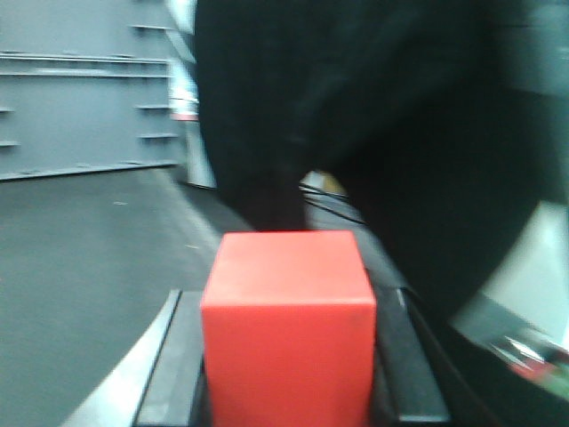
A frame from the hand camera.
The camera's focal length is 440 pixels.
[request] From where this photo was taken, how far away is the spot at [90, 330]? Reply in plain English.
[reply] Roughly 49 cm.
[request] The point at pixel [289, 325] from the dark grey mat at pixel [80, 258], distance? Reply in plain English.
[reply] Around 66 cm.
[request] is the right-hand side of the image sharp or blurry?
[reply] blurry
[request] What's the length of the vector from the spot at [141, 316] to the spot at [186, 296]? Reply in plain English.
[reply] Estimated: 46 cm.
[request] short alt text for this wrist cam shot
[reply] Red block up close at the gripper, dark surface behind
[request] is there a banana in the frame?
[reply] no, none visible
